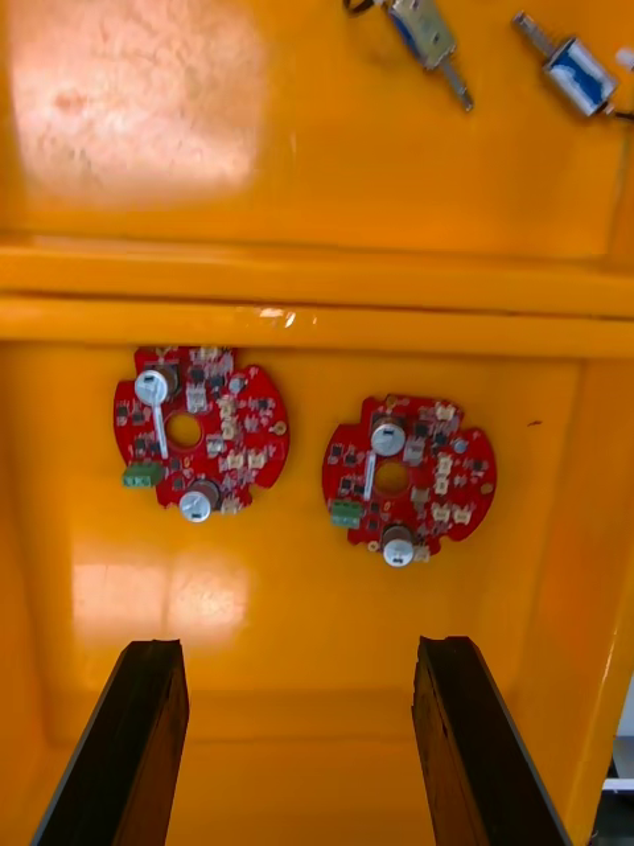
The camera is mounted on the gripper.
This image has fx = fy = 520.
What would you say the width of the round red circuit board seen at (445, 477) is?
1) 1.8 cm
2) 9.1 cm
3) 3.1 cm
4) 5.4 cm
2

